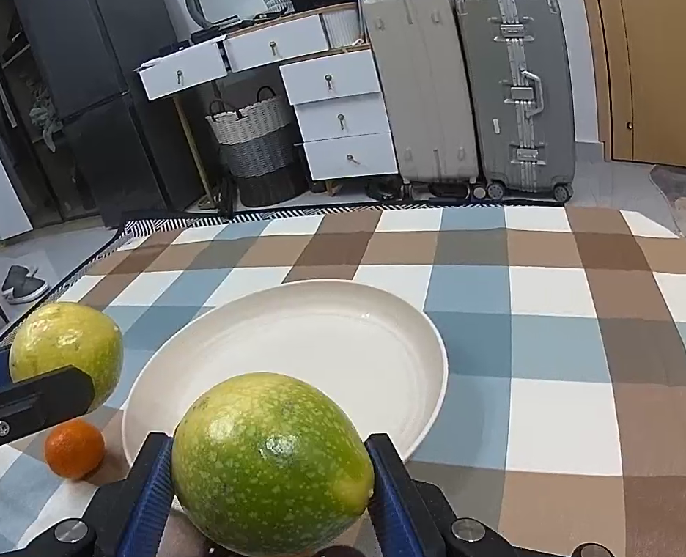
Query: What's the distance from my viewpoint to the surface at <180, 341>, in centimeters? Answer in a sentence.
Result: From the lens, the surface at <180, 341> is about 33.4 cm away.
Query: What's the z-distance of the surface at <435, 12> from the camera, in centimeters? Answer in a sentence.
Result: The z-distance from the camera to the surface at <435, 12> is 142.4 cm.
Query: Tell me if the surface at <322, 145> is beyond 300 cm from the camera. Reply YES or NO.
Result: NO.
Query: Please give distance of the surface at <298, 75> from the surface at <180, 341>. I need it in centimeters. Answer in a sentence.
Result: The real-world distance between the surface at <298, 75> and the surface at <180, 341> is approximately 166.9 cm.
